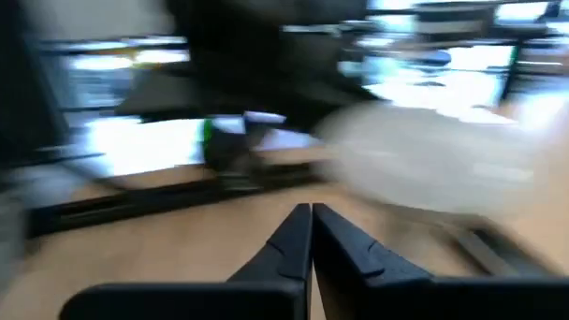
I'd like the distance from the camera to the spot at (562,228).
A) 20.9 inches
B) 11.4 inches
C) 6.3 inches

A

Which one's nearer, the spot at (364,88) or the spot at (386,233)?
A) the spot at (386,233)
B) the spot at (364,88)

B

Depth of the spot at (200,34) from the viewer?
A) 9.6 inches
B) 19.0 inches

A

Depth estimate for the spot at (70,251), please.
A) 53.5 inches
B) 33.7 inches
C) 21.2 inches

C

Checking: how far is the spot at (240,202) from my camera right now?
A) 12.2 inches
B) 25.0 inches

B

